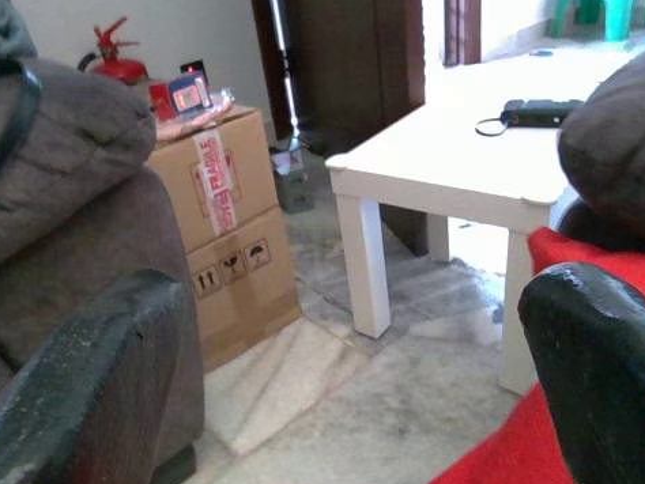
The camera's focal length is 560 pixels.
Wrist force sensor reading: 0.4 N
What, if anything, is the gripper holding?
The gripper is not holding anything.
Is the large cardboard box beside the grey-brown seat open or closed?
The large cardboard box is closed.
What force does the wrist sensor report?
The wrist sensor reports a force of 0.4 N.
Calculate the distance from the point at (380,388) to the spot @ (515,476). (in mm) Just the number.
581
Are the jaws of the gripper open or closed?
The jaws of the gripper are open.
